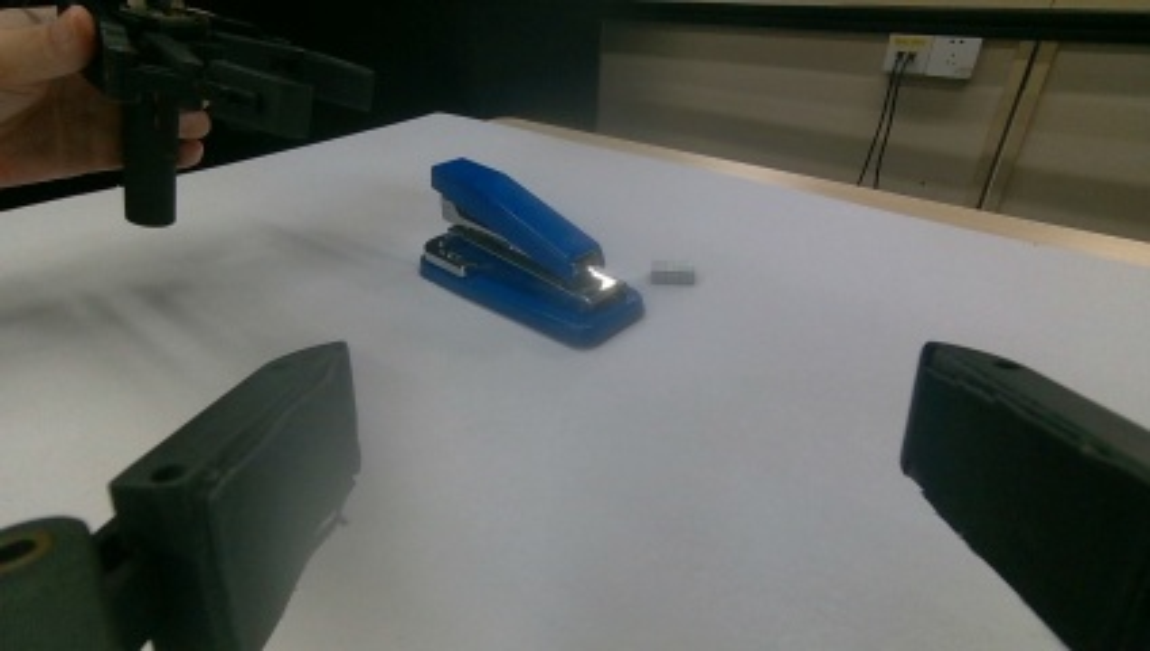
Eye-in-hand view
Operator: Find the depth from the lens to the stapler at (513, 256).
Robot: 30.4 centimeters.
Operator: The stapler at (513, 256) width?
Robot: 5.7 centimeters.
